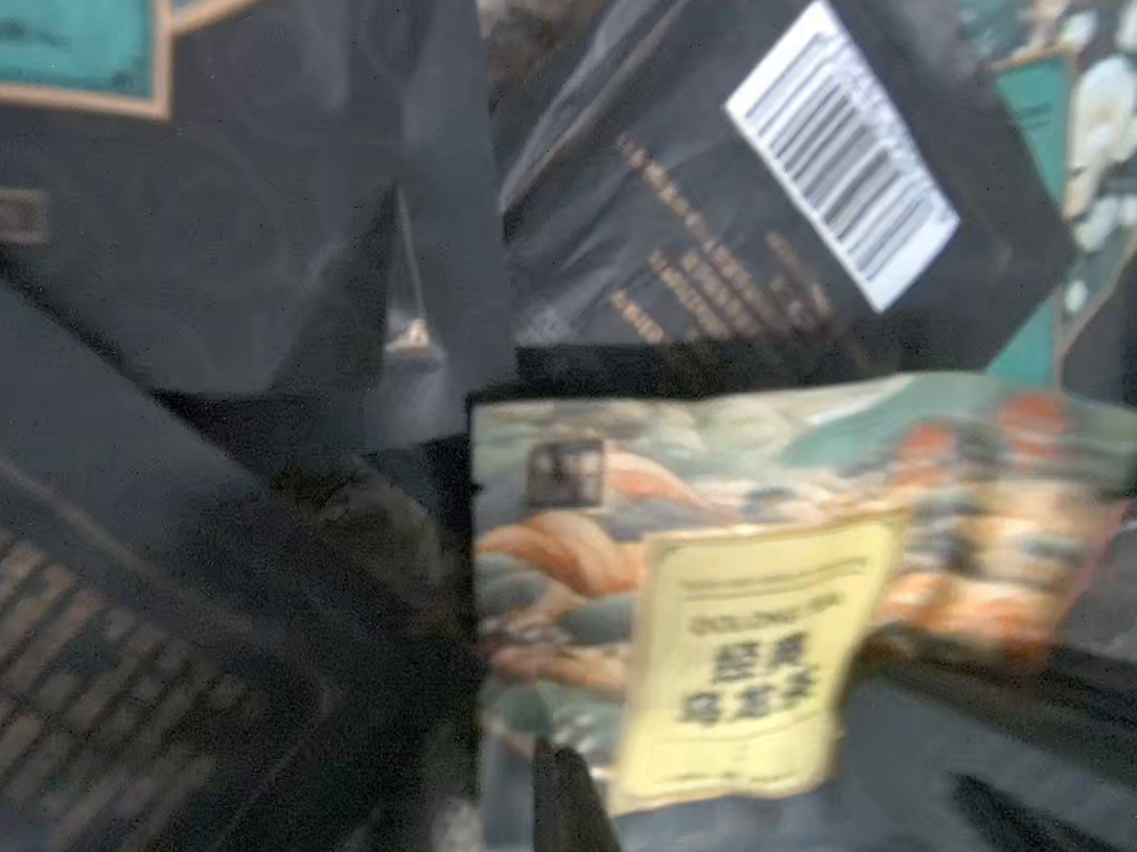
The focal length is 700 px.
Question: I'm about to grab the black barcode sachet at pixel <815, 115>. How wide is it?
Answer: 2cm.

